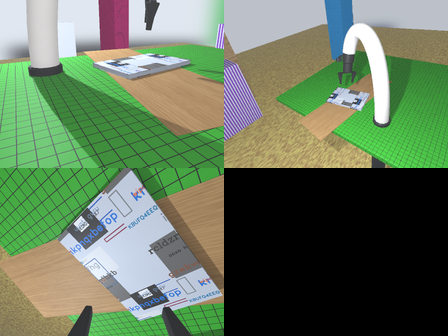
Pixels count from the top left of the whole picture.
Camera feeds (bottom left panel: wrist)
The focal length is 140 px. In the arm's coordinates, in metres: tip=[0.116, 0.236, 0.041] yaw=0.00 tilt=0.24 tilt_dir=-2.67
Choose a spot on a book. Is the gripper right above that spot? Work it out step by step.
Book: pixel (137, 251)
Where the gripper would land: (136, 259)
Offset right in the image: about 0.001 m
Offset up in the image: about 0.016 m
Image right, in the arm's axes = (cos(yaw), sin(yaw)) = (cos(0.00), sin(0.00)) = (1.000, 0.000)
Image up, in the arm's axes = (-sin(yaw), cos(yaw)) = (0.000, 1.000)
Move = offset right * image right + offset up * image up = 0.001 * (1.000, 0.000) + 0.016 * (0.000, 1.000) = (0.001, 0.016) m
New position = tip + move = (0.116, 0.236) + (0.001, 0.016) = (0.117, 0.252) m
Length of the move = sqrt(0.001^2 + 0.016^2) = 0.016 m
Lined up (within 0.02 m)? 0.016 < 0.02, so yes
